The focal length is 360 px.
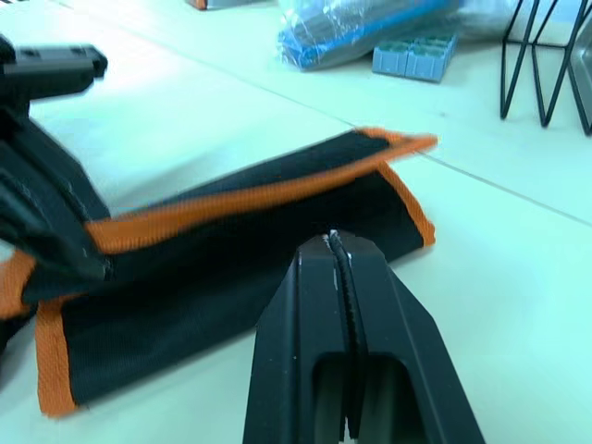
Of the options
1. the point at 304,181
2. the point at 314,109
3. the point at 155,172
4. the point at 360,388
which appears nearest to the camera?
the point at 360,388

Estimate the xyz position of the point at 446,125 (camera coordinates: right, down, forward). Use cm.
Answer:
(10.8, -6.8, 25.9)

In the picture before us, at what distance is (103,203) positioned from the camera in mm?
115

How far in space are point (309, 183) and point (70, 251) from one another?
0.255ft

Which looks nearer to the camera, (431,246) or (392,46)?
(431,246)

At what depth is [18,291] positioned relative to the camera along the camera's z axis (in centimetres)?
11.8

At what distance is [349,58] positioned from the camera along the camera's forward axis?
1.096ft

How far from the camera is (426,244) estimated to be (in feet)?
0.541

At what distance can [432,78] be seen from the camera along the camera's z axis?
314mm

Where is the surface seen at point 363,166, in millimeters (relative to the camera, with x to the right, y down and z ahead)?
(25, -20, 136)

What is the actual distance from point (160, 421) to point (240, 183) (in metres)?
0.085

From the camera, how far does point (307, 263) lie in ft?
0.241

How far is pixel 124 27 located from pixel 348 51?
317 millimetres

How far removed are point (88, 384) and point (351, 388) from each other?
105 millimetres

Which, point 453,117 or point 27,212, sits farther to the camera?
point 453,117

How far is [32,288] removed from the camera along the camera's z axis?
120 mm

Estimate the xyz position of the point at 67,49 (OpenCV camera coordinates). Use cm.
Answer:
(-9.2, -6.8, 14.3)

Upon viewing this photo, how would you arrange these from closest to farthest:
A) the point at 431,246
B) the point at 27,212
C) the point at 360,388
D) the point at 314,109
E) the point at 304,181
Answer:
the point at 360,388
the point at 27,212
the point at 304,181
the point at 431,246
the point at 314,109

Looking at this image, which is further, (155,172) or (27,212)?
(155,172)

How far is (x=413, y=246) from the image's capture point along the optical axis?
163 millimetres

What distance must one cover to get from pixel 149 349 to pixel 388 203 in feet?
0.384

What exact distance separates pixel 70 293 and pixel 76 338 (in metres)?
0.017

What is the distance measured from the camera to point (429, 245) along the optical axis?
17.1 centimetres
